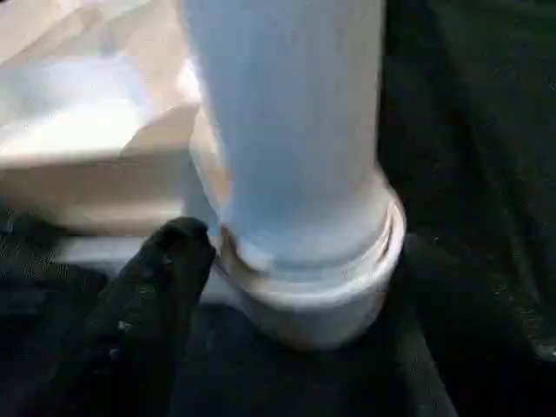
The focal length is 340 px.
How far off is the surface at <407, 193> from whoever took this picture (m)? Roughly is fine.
It's 0.16 m away.
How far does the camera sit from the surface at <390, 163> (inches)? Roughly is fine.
7 in.
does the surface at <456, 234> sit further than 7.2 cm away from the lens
yes
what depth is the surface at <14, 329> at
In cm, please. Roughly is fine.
I'd say 13 cm.
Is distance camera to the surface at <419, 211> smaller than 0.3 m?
yes
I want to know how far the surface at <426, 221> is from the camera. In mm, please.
Approximately 148 mm.
